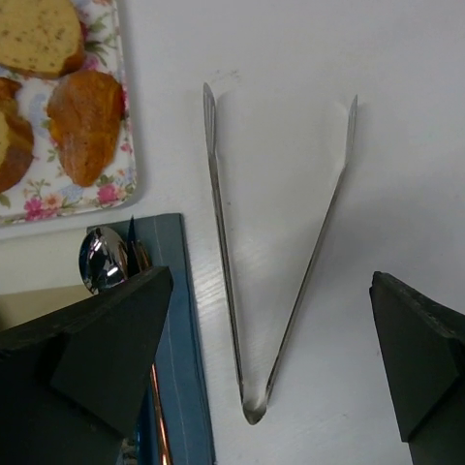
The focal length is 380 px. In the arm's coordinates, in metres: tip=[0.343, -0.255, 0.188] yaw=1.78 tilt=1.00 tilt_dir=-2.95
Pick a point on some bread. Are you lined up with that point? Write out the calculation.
Bread: pixel (3, 135)
Spot straight below the gripper: (272, 279)
Gap right in the picture: about -0.216 m
Gap up in the picture: about 0.113 m
Picture right, in the arm's axes = (cos(yaw), sin(yaw)) = (cos(1.78), sin(1.78)) = (-0.208, 0.978)
Picture up, in the arm's axes = (-sin(yaw), cos(yaw)) = (-0.978, -0.208)
Move = gap right * picture right + gap up * picture up = -0.216 * (-0.208, 0.978) + 0.113 * (-0.978, -0.208) = (-0.066, -0.235) m
Goal = tip + move = (0.343, -0.255) + (-0.066, -0.235) = (0.277, -0.490) m
Length of the move = sqrt((-0.066)^2 + (-0.235)^2) = 0.244 m
Lined up (within 0.02 m)? 0.244 >= 0.02, so no
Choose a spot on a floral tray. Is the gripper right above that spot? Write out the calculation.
Floral tray: pixel (46, 194)
Spot straight below the gripper: (272, 279)
Gap right in the picture: about -0.195 m
Gap up in the picture: about 0.071 m
Picture right, in the arm's axes = (cos(yaw), sin(yaw)) = (cos(1.78), sin(1.78)) = (-0.208, 0.978)
Picture up, in the arm's axes = (-sin(yaw), cos(yaw)) = (-0.978, -0.208)
Move = gap right * picture right + gap up * picture up = -0.195 * (-0.208, 0.978) + 0.071 * (-0.978, -0.208) = (-0.029, -0.205) m
Goal = tip + move = (0.343, -0.255) + (-0.029, -0.205) = (0.314, -0.460) m
Length of the move = sqrt((-0.029)^2 + (-0.205)^2) = 0.207 m
Lined up (within 0.02 m)? 0.207 >= 0.02, so no
